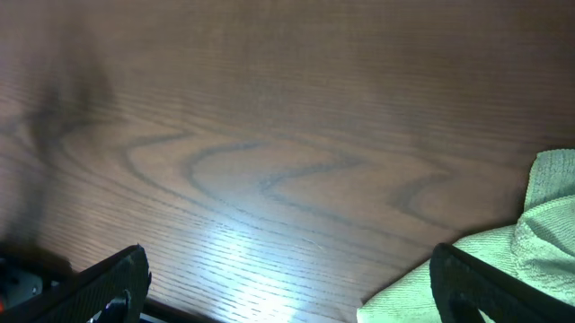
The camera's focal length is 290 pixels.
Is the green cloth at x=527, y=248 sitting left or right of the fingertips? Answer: right
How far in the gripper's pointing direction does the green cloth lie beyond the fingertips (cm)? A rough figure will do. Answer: 11
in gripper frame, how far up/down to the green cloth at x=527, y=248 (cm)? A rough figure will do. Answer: down: 9
